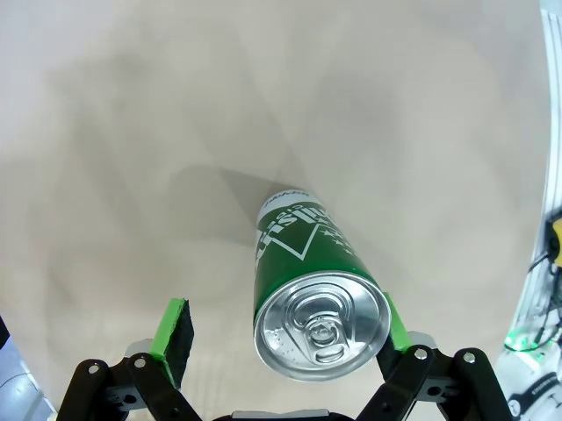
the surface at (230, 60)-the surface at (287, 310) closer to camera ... the surface at (287, 310)
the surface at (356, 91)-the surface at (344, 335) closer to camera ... the surface at (344, 335)
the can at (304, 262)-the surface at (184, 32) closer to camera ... the can at (304, 262)
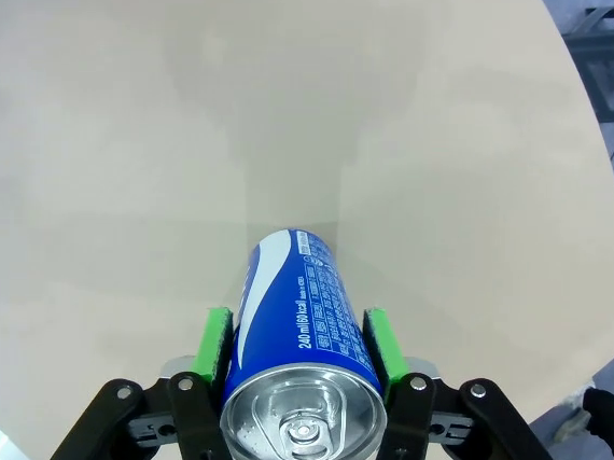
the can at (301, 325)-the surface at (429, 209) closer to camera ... the can at (301, 325)
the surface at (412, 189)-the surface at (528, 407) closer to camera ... the surface at (412, 189)
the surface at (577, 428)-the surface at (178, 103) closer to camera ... the surface at (178, 103)
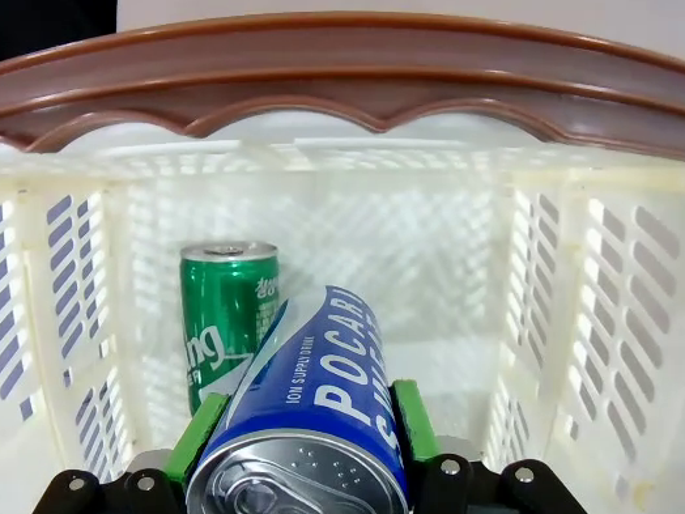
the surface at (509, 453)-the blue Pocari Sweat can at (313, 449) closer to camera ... the blue Pocari Sweat can at (313, 449)
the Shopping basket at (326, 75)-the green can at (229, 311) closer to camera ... the Shopping basket
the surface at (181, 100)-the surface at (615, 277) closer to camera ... the surface at (181, 100)
